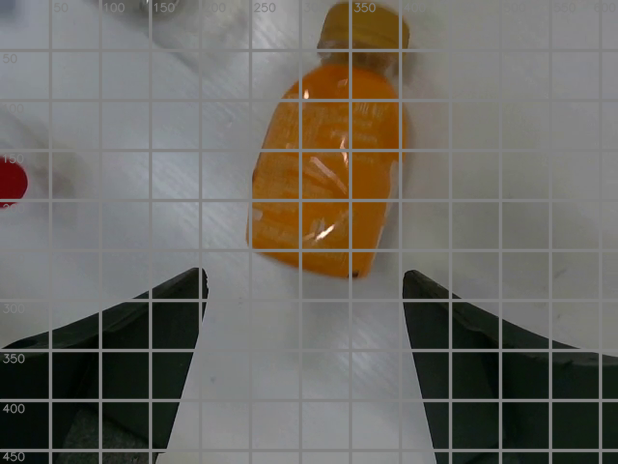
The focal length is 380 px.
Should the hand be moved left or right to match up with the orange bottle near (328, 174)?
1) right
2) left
1
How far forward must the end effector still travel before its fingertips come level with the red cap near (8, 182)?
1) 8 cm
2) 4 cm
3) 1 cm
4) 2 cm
1
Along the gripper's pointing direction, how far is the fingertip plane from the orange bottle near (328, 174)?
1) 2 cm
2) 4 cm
2
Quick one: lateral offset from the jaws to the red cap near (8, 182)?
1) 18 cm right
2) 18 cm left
2
